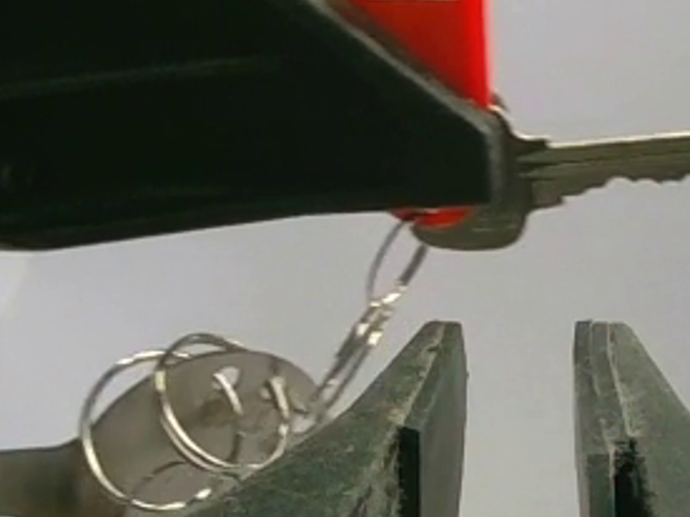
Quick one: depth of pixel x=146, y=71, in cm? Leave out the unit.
16.4
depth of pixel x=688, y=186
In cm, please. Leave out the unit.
71.8
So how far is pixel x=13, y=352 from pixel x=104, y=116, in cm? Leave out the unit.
84.6
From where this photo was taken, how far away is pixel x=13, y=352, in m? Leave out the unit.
0.976
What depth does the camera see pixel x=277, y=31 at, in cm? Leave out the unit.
15.8
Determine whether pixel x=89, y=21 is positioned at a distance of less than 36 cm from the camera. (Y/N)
Y
